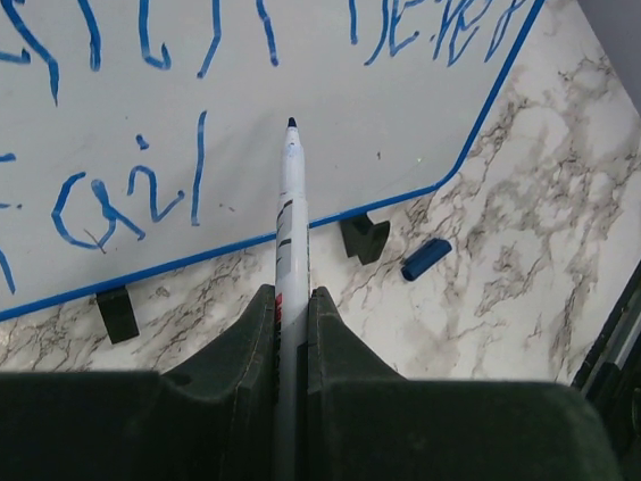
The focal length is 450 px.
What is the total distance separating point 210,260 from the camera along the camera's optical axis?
24.6 centimetres

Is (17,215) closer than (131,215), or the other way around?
(17,215)

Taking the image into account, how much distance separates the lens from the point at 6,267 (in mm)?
169

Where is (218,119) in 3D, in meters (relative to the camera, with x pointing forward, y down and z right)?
(0.171, -0.046, -0.039)

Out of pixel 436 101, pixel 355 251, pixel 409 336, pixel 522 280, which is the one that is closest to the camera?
pixel 436 101

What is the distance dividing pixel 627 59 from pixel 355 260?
0.433m

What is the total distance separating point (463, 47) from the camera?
8.09 inches

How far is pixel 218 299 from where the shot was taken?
0.807 ft

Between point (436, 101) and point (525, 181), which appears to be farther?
point (525, 181)

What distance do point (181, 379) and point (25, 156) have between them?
0.116m

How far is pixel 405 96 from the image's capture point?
0.210m

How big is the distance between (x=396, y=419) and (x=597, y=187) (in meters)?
0.478

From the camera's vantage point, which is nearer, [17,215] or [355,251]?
[17,215]

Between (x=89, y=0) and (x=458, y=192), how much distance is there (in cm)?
28.0

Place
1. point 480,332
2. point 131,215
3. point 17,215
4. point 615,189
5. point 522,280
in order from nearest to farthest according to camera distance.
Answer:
point 17,215
point 131,215
point 480,332
point 522,280
point 615,189

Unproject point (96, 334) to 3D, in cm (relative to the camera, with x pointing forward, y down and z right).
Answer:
(21.6, 4.6, -11.0)

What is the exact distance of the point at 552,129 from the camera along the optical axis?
0.407 meters

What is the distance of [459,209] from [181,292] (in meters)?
0.214

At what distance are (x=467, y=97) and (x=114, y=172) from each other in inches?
6.97

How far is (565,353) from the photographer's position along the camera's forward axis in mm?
377

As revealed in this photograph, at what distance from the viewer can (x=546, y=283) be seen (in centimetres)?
37.6

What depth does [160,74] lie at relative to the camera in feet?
0.479

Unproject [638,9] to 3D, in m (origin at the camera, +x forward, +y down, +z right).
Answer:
(0.463, -0.240, 0.331)
